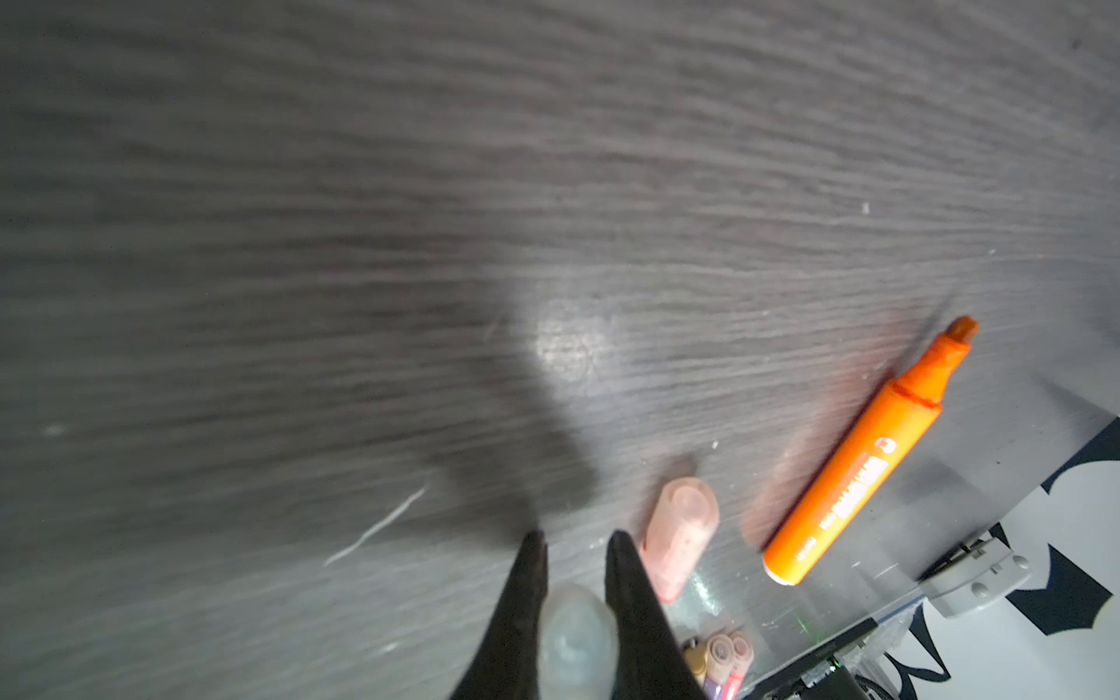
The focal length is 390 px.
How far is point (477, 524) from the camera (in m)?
0.09
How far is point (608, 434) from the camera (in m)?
0.09
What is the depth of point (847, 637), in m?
0.46
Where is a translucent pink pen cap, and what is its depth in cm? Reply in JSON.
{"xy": [686, 511], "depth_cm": 10.2}
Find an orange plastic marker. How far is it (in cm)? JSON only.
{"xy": [904, 409], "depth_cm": 11.9}
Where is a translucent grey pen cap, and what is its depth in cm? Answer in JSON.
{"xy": [577, 650], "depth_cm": 6.1}
